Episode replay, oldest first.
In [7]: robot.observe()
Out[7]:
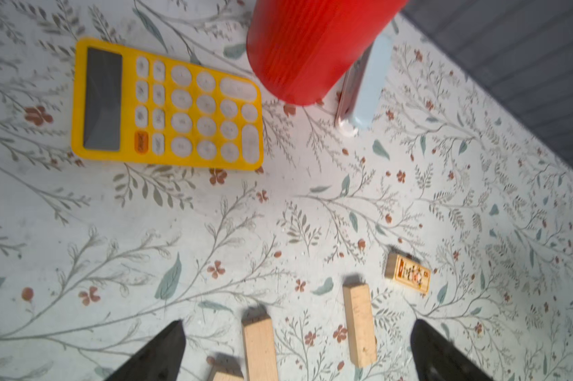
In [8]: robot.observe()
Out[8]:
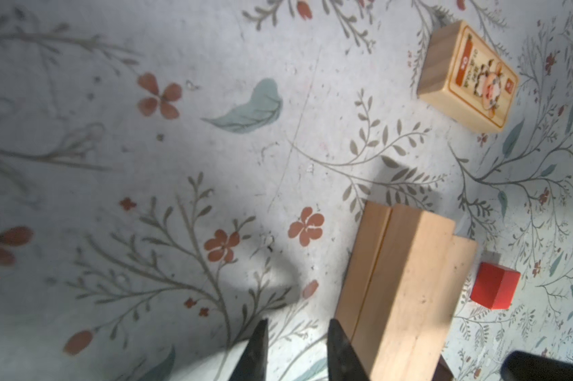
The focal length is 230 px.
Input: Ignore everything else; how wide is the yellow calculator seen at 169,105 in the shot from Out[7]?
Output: 8.6 centimeters.
